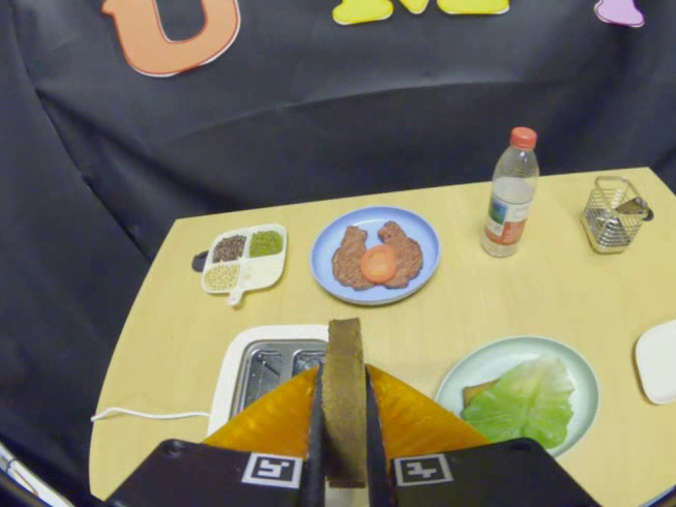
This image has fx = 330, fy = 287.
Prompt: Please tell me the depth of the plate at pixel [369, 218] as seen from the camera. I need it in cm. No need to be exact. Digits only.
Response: 59

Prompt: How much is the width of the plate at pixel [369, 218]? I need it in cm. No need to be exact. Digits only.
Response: 20

